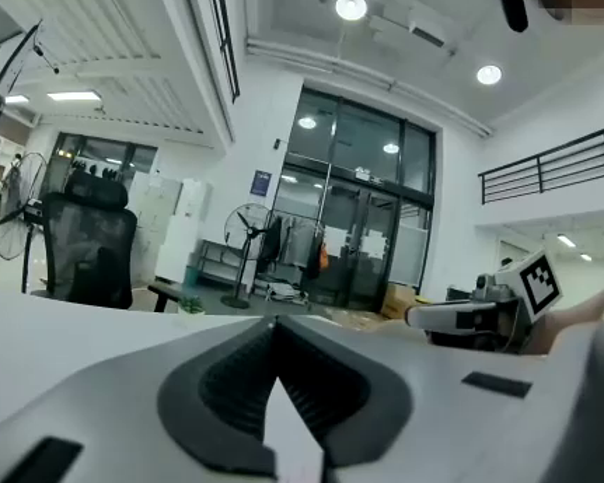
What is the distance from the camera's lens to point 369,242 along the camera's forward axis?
423.1cm

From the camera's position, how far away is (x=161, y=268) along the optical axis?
2825 millimetres

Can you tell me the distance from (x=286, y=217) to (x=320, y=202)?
2.489 ft

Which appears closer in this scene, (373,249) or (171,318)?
(171,318)

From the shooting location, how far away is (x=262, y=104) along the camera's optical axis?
11.707 feet

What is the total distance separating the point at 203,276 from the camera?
10.725 ft

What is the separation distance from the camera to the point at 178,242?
2.88 metres

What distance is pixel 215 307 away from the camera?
8.197ft

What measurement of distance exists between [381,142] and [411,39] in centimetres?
221.9

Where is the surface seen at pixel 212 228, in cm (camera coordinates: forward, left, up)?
(338.6, 152.4, 19.8)

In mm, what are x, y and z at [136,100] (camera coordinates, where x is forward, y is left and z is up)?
(2238, 2540, 2186)

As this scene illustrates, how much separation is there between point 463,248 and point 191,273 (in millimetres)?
5496

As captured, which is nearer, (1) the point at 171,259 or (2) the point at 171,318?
(2) the point at 171,318

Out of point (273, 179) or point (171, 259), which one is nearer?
point (171, 259)

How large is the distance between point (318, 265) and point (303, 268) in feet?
1.27

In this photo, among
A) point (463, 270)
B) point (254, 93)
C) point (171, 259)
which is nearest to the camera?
point (171, 259)

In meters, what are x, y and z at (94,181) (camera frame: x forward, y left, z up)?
(0.733, 1.034, 0.280)

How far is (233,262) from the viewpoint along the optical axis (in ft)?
11.10

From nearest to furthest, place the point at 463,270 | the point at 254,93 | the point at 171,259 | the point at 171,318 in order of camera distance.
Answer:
the point at 171,318
the point at 171,259
the point at 254,93
the point at 463,270

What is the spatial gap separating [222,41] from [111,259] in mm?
3077

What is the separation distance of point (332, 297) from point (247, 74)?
4.86 meters

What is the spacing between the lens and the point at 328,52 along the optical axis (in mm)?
3335

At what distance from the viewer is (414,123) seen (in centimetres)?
448.7
